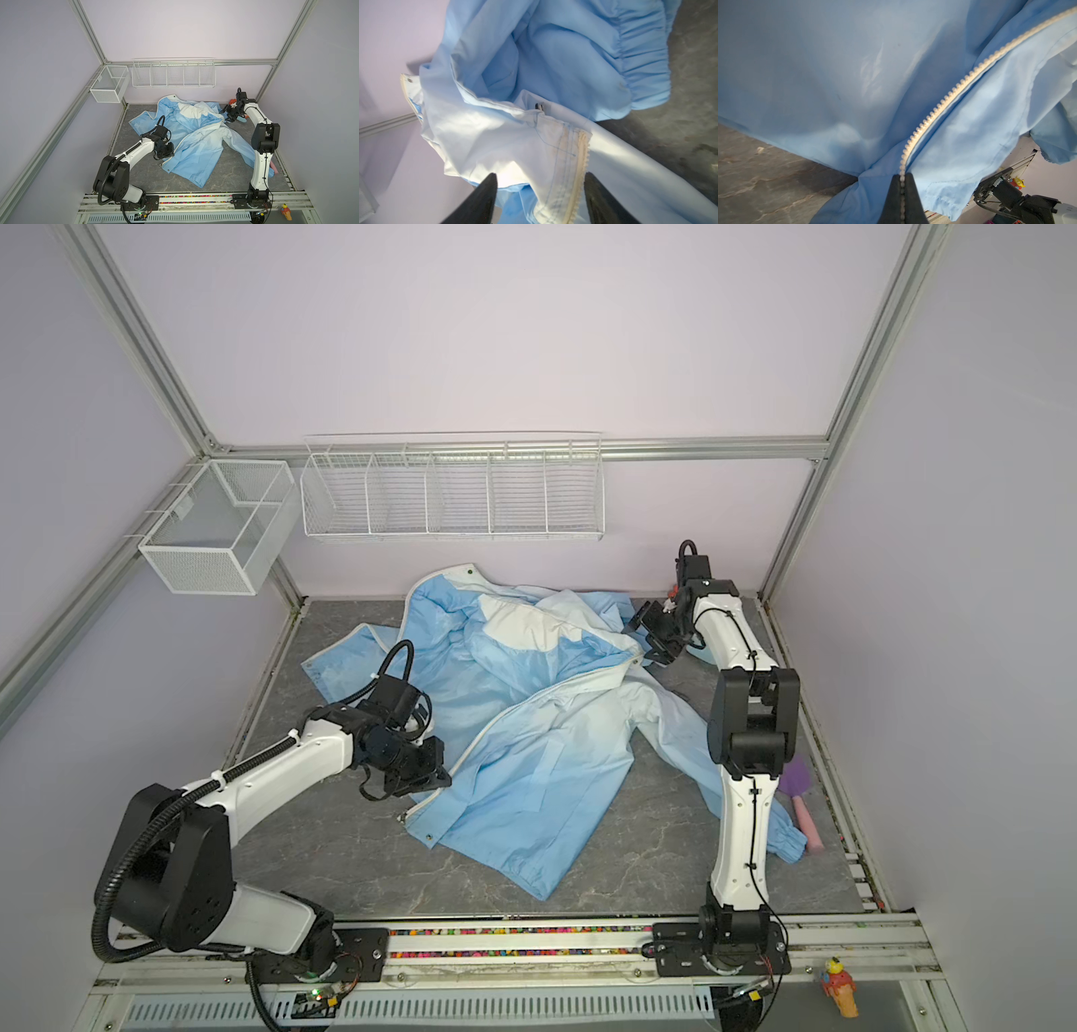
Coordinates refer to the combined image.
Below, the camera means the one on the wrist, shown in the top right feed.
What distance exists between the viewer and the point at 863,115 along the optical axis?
0.396 feet

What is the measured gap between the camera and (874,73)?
0.351 ft

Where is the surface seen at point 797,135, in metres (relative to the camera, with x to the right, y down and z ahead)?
(-0.084, 0.019, 0.104)

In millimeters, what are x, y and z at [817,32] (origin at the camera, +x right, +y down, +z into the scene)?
(-54, -48, 83)

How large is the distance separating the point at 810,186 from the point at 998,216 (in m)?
0.943

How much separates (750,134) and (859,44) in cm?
10.0

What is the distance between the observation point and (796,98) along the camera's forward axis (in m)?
0.094

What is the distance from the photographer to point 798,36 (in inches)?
3.15

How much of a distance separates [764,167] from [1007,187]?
20.79 inches

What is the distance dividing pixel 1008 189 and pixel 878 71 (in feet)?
1.598

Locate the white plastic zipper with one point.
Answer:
[941, 104]

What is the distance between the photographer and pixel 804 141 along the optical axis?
0.356 feet

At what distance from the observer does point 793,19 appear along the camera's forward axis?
76 mm

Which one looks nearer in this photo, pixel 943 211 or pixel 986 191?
pixel 943 211

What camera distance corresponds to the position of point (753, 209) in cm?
11.3

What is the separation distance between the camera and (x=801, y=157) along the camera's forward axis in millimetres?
114

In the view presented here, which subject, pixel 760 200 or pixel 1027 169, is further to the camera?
pixel 1027 169

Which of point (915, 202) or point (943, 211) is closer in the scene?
point (915, 202)
